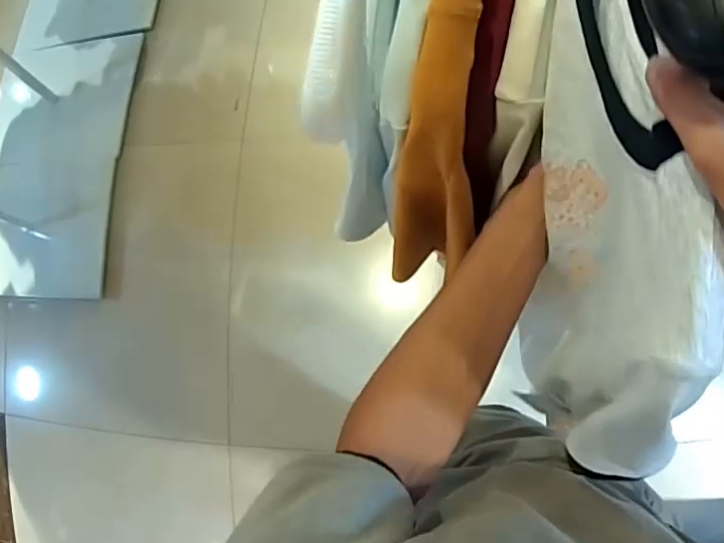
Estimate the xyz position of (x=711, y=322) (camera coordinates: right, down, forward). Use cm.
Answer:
(13.1, 2.1, 20.5)

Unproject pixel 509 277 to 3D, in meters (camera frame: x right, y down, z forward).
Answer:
(0.103, 0.004, 0.420)

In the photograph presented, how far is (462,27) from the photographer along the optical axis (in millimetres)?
331

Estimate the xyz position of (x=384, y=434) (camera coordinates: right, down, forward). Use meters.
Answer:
(0.012, 0.112, 0.414)

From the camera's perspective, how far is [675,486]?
1.418 meters

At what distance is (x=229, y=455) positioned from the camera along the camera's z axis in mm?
1631

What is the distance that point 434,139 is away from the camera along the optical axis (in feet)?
1.198

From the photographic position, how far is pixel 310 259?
5.410 feet

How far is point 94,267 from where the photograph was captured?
1.751m

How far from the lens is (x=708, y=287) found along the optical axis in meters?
0.204

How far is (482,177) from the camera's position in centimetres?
43.2

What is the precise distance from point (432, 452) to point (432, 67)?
0.257 m

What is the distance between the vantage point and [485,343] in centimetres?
42.2
